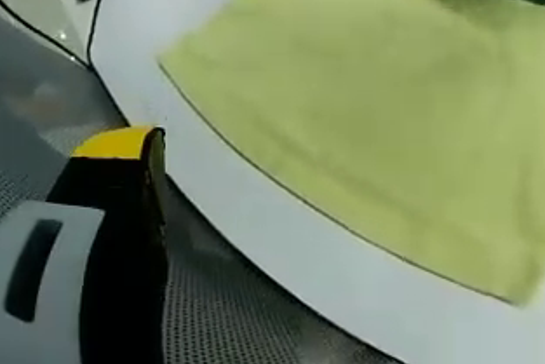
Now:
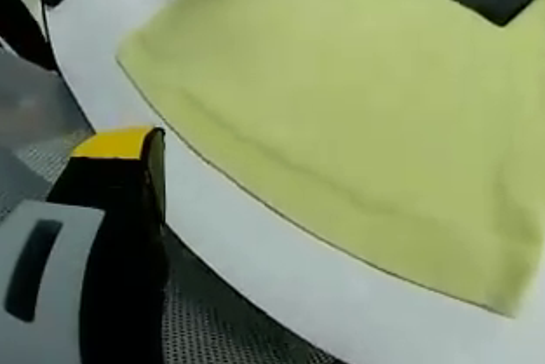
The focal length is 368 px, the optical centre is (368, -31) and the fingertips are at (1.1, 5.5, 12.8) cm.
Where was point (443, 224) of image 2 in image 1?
[466, 226]
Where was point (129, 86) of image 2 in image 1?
[169, 85]
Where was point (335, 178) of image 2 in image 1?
[368, 180]
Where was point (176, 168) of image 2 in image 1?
[216, 164]
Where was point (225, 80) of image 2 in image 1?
[269, 88]
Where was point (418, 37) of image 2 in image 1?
[450, 59]
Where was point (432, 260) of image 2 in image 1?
[449, 254]
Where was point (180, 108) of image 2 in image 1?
[221, 110]
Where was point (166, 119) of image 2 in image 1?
[207, 118]
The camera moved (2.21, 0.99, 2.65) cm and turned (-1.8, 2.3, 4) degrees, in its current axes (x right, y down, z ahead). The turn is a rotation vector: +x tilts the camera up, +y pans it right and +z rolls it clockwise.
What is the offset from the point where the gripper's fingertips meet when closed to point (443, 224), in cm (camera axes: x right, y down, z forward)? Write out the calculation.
Match in image 1: (466, 226)
Lens distortion: too large to triangulate
Depth by eye ≈ 15.0 cm
Right of the camera ≈ 3.8 cm
Down from the camera ≈ 12.9 cm
Offset = (right, down, depth) − fingertips = (3.8, 12.9, 15.0) − (1.1, 5.5, 12.8) = (2.7, 7.4, 2.2) cm
Between the fingers? no
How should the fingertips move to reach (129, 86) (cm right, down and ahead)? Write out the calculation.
Match in image 1: (169, 85)
Lens distortion: too large to triangulate
Depth by eye ≈ 26.4 cm
Right of the camera ≈ -21.1 cm
Down from the camera ≈ 10.3 cm
Offset = (right, down, depth) − fingertips = (-21.1, 10.3, 26.4) − (1.1, 5.5, 12.8) = (-22.2, 4.8, 13.6) cm
Between the fingers? no
